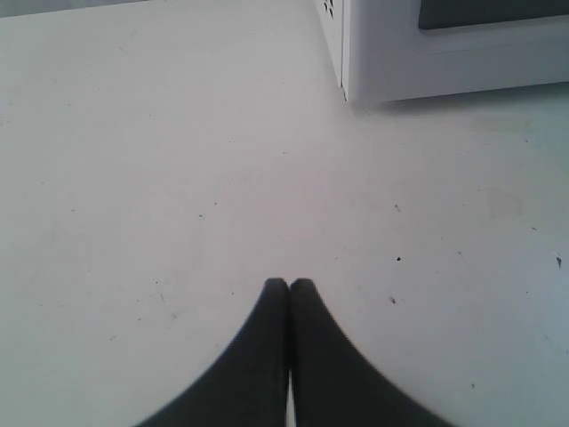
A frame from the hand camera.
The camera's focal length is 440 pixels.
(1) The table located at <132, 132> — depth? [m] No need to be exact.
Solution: ~0.44 metres.
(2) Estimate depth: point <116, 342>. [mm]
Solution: ~264 millimetres.
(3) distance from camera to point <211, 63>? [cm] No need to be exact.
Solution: ~53 centimetres.
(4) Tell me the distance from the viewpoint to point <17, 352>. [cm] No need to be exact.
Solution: ~26 centimetres.
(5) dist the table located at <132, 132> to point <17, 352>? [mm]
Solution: ~231 millimetres.
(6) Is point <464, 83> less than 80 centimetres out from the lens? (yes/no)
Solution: Yes.
